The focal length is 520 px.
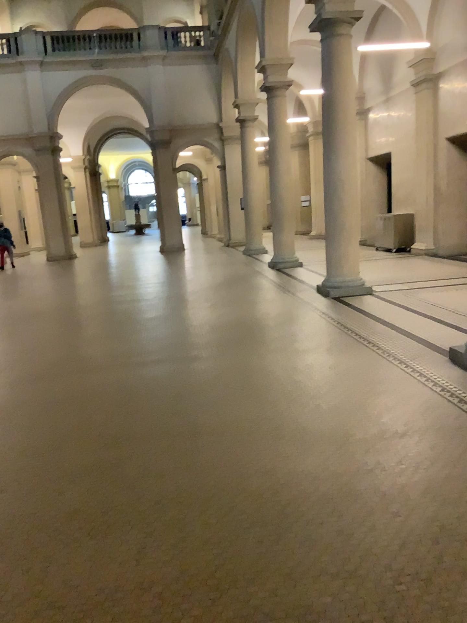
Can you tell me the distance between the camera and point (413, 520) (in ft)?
8.24

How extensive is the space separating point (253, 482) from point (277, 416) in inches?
36.3

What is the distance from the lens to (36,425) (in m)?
3.95

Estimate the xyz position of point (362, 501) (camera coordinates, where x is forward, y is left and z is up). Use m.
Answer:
(2.70, -0.68, -1.02)

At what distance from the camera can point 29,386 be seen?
4.83 metres

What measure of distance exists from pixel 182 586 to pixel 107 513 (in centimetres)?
72

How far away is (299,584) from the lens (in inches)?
84.4

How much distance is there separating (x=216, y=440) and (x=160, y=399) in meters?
0.98

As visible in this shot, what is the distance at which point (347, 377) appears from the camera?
452 cm

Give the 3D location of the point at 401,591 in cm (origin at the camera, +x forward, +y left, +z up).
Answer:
(207, -67, -115)

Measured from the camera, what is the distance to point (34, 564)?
236 cm

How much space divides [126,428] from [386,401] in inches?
77.4

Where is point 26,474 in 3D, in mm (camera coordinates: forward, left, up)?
(3213, 1276, -1053)

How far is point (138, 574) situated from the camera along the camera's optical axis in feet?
7.43

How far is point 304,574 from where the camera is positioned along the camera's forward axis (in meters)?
2.20

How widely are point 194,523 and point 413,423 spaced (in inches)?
68.2

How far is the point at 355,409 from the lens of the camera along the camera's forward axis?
12.6ft
